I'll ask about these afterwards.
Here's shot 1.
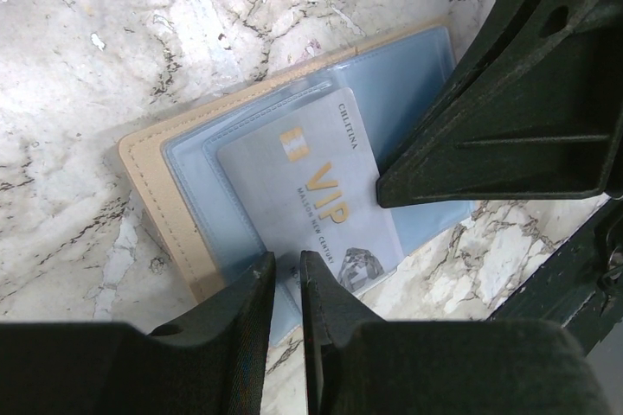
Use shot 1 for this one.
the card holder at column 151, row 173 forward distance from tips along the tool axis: 0.7 centimetres
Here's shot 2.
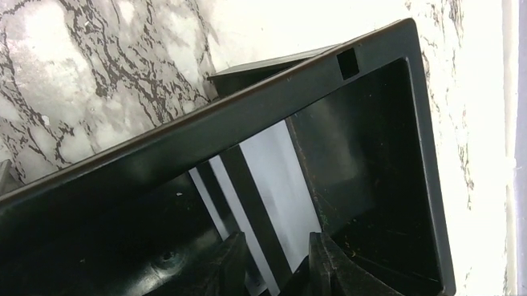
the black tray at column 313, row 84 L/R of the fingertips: Right
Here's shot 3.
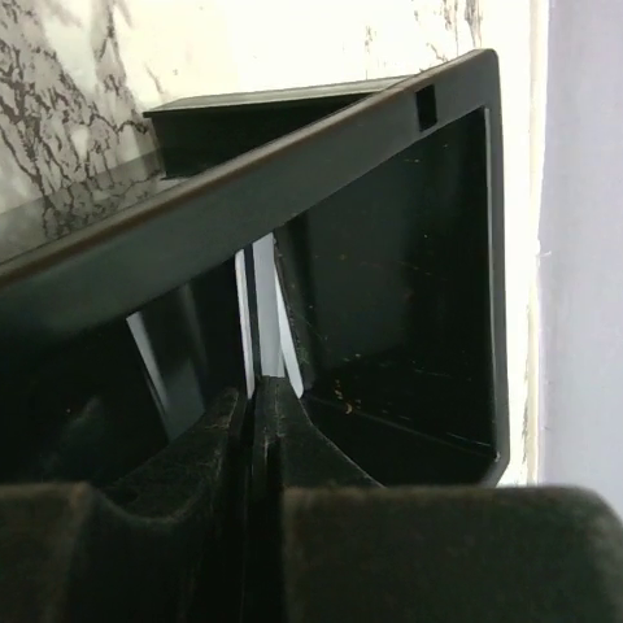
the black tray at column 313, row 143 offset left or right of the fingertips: 1.1 centimetres to the right
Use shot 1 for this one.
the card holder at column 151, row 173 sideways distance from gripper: 4.3 centimetres to the left
